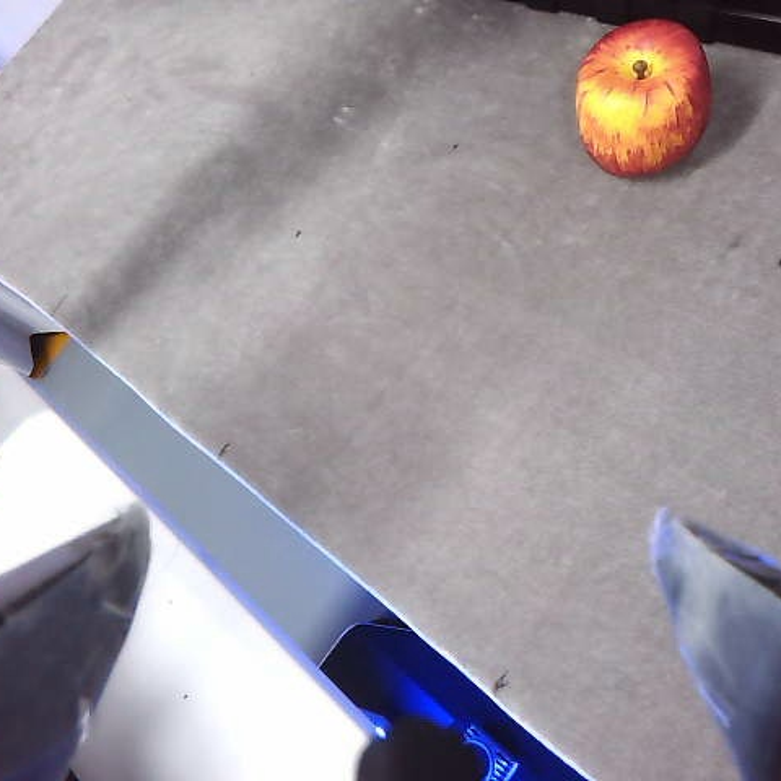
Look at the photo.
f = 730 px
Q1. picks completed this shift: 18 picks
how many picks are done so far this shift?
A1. 18 picks are done so far this shift.

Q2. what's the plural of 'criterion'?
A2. Criteria.

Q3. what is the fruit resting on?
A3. The grey surface.

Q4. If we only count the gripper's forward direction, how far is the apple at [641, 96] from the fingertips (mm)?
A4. 276mm

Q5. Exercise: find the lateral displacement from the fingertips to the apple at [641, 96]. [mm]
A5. 117mm right

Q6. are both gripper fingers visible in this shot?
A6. Yes, both are.

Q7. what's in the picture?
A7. A red and yellow apple sits on a grey surface, with two gripper fingers at the lower edges and a pale strip with a blue part at one end in the lower left.

